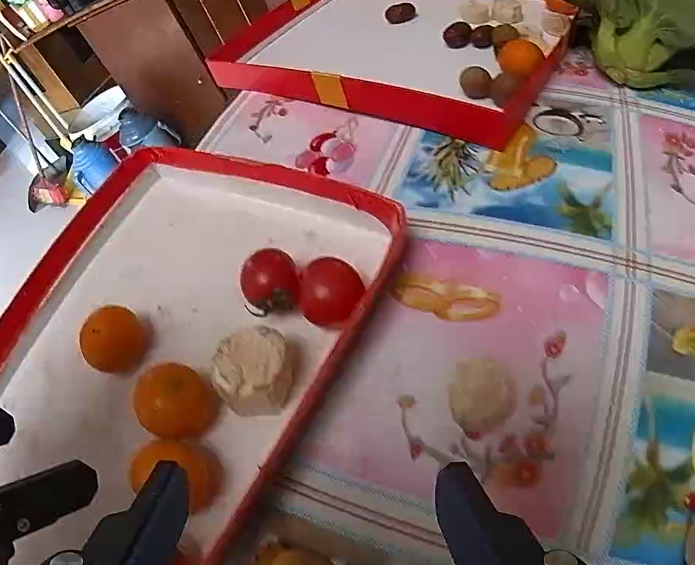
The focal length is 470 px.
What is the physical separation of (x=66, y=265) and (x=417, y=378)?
0.770ft

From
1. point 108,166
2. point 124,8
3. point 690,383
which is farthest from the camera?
point 108,166

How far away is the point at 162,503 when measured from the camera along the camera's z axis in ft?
0.291

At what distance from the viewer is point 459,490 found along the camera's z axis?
9.6 cm

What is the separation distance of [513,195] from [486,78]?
0.307 feet

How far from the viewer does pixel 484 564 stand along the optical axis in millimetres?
76

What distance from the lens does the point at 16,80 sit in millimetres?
1472

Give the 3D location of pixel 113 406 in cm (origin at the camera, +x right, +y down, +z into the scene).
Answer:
(-12.4, 6.4, 22.3)

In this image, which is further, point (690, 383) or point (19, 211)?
point (19, 211)

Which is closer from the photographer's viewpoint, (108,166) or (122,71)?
(122,71)

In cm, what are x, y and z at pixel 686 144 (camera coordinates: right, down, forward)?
(22.4, -9.9, 24.5)

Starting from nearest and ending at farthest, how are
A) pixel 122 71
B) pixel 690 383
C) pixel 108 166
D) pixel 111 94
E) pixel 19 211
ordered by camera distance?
pixel 690 383
pixel 122 71
pixel 108 166
pixel 111 94
pixel 19 211

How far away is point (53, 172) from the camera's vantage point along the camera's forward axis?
1.934 m

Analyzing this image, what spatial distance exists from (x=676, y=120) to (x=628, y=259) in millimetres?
146

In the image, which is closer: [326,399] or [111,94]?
[326,399]

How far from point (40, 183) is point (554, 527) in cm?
242.3

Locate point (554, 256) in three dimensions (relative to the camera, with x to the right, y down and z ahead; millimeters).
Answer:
(104, -15, 222)

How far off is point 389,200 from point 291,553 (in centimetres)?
16.7

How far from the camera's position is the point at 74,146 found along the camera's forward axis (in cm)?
140.0

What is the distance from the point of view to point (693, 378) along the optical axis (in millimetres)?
169

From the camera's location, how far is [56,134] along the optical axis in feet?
5.814

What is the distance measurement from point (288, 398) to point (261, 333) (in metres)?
0.033

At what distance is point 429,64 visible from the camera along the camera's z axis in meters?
0.335
